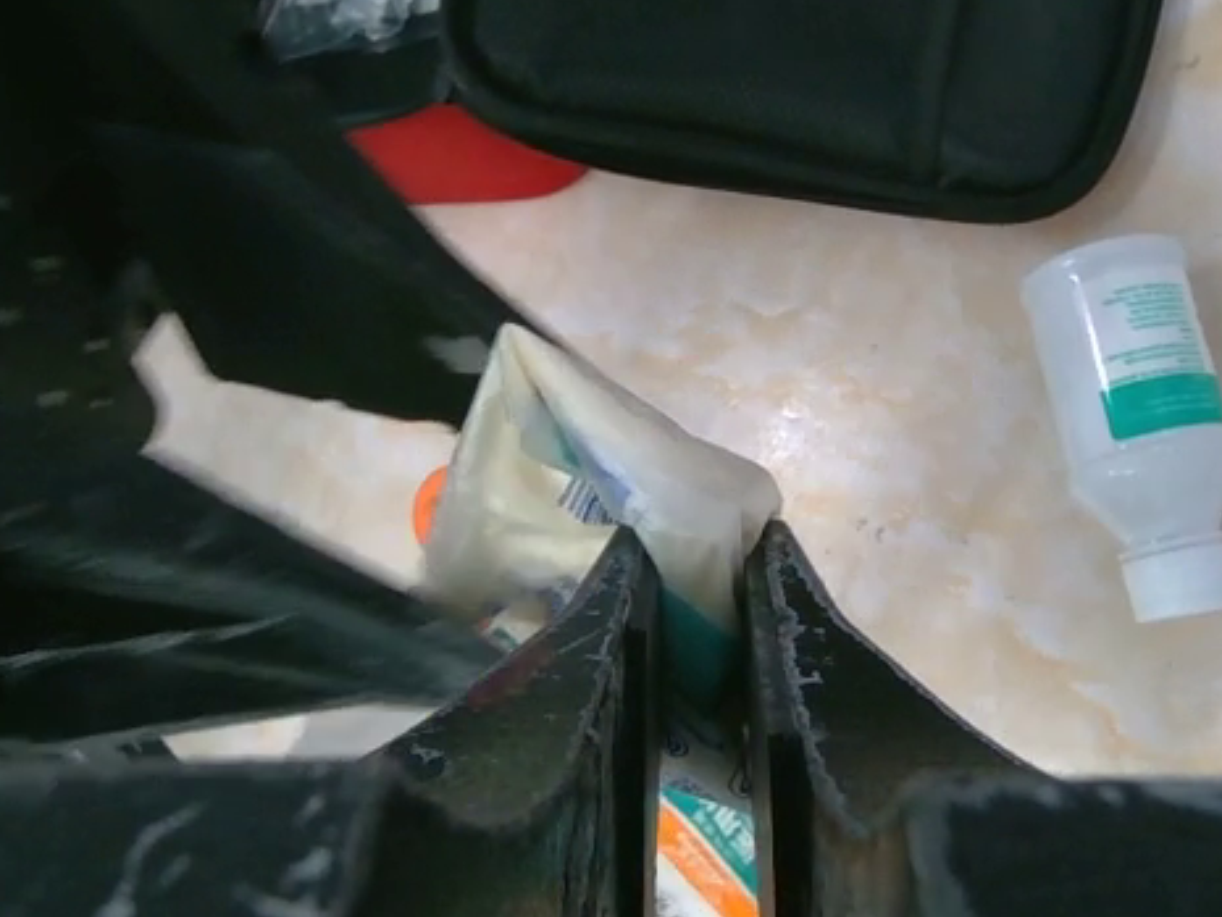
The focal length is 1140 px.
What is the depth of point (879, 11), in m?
0.350
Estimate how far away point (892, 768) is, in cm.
7.3
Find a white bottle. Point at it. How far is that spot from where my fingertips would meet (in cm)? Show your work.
Where the fingertips would meet: pixel (711, 540), depth ≈ 14.9 cm
White bottle: pixel (1154, 455), depth ≈ 28.8 cm
Ahead = object depth - fingertip depth = 28.8 - 14.9 = 13.9 cm
Right of the fingertips ≈ 10.9 cm
Down from the fingertips ≈ -0.2 cm
Straight-line distance = √(ahead² + right² + down²) = √(13.9² + 10.9² + (-0.2)²) = 17.7 cm
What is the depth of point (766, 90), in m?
0.353
